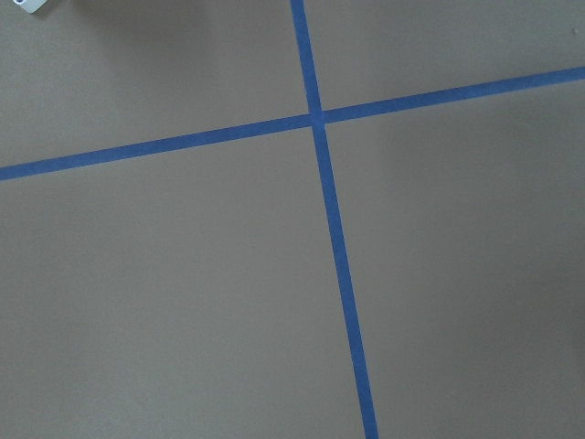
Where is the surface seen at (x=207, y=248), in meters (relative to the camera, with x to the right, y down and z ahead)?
(-0.065, 0.020, 0.327)

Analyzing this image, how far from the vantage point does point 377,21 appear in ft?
1.064

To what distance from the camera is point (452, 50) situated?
32.4 centimetres

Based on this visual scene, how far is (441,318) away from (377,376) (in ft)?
0.216

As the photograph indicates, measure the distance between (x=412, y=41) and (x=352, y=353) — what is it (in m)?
0.243

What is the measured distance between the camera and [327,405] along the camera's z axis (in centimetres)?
32.6

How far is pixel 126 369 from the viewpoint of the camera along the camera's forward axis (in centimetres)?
32.8

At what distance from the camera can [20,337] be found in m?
0.329

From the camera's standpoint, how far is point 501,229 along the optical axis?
0.324m

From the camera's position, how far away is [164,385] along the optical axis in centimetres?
32.7

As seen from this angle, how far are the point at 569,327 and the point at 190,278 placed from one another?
0.292m

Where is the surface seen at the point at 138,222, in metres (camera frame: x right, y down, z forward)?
(-0.119, 0.001, 0.327)

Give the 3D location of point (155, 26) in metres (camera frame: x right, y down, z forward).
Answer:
(-0.105, -0.150, 0.326)

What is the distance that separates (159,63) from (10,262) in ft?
0.630

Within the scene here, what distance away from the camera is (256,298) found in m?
0.326

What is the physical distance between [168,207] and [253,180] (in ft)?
0.224

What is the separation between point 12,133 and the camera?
0.328m
